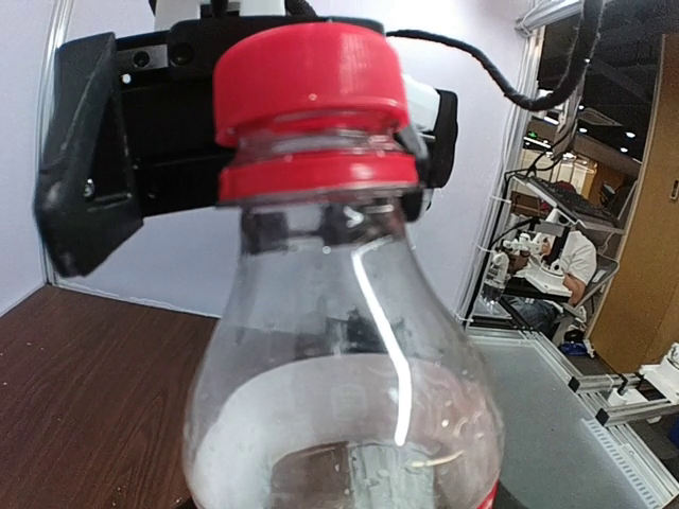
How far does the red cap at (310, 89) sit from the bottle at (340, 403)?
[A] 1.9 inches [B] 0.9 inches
A
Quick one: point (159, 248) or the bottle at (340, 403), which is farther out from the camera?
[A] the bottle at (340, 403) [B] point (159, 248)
B
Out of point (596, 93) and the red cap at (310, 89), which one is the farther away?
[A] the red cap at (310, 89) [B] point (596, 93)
B
